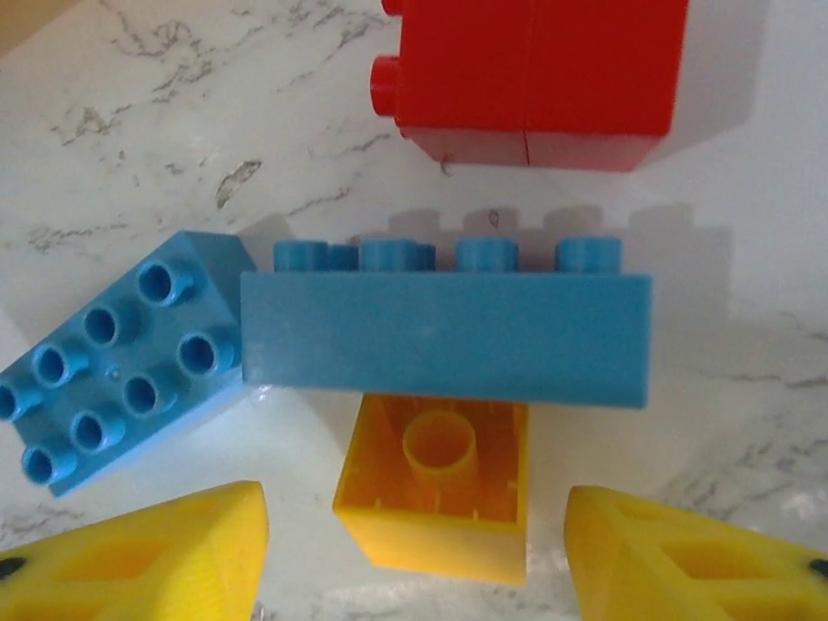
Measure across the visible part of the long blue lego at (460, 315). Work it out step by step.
Real size ≈ 6.2 cm
Edges: (242, 307), (650, 323)
Size in the image = √((650 - 242)² + (323 - 307)²) = 408 px
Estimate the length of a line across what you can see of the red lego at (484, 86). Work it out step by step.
Real size ≈ 4.3 cm
Edges: (370, 86), (677, 86)
Size in the image = 677 - 370 = 307 px
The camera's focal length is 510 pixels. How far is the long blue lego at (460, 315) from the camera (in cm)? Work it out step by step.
Depth = focal length · real size / size in the image = 510 · 6.2 / 408 = 7.8 cm
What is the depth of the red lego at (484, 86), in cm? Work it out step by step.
Depth = focal length · real size / size in the image = 510 · 4.3 / 307 = 7.1 cm
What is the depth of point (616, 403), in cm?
7.2
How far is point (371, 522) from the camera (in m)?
0.08
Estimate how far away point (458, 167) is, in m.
0.10
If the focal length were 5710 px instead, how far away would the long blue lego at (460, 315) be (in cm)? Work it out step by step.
Depth = focal length · real size / size in the image = 5710 · 6.2 / 408 = 86.8 cm
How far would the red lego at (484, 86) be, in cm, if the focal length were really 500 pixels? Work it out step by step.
Depth = focal length · real size / size in the image = 500 · 4.3 / 307 = 7.0 cm
